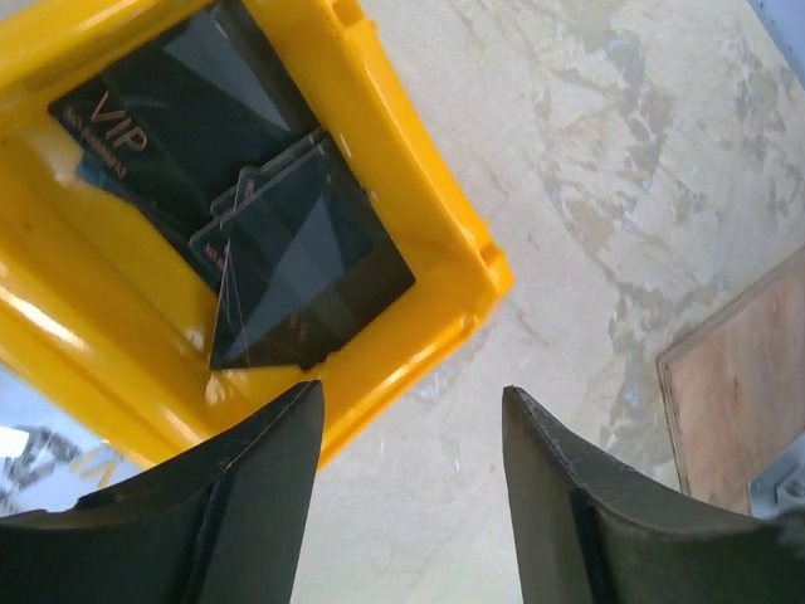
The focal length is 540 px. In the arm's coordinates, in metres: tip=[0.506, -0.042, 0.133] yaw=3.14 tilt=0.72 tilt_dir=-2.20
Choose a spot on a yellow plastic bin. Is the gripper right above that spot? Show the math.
Yellow plastic bin: at (44, 267)
Going straight down, the gripper lands at: (312, 306)
Error right in the picture: about -0.084 m
Error up in the picture: about 0.035 m
Picture right, in the arm's axes = (cos(yaw), sin(yaw)) = (cos(3.14), sin(3.14)) = (-1.000, 0.002)
Picture up, in the arm's axes = (-sin(yaw), cos(yaw)) = (-0.002, -1.000)
Move = error right * picture right + error up * picture up = -0.084 * (-1.000, 0.002) + 0.035 * (-0.002, -1.000) = (0.084, -0.035) m
Goal = tip + move = (0.506, -0.042) + (0.084, -0.035) = (0.590, -0.077) m
Distance to move = sqrt(0.084^2 + (-0.035)^2) = 0.091 m
Lined up (within 0.02 m)? 0.091 >= 0.02, so no
